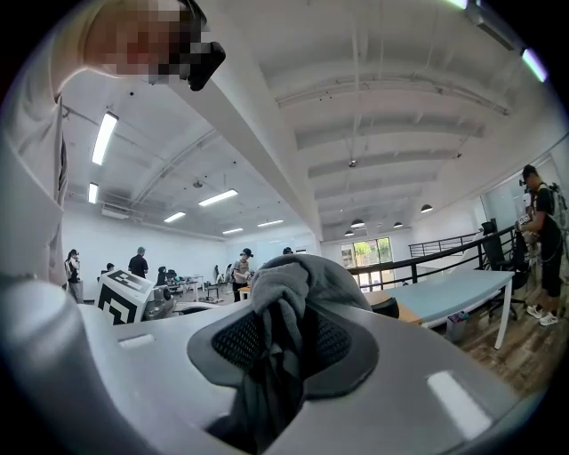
(1) Compared with the spot at (x=279, y=121), is the spot at (x=373, y=134) farther from the camera? True or false?
Solution: true
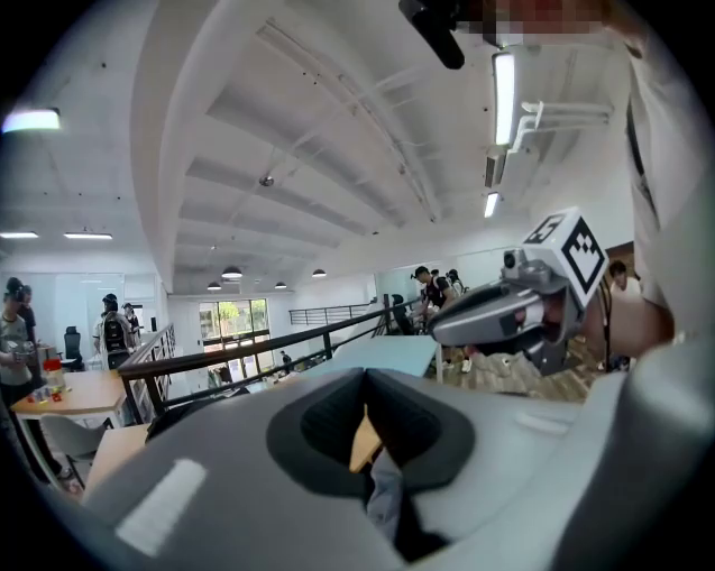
(2) Compared with the spot at (x=434, y=243), is the spot at (x=340, y=232) farther from the camera? True or false?
Solution: true
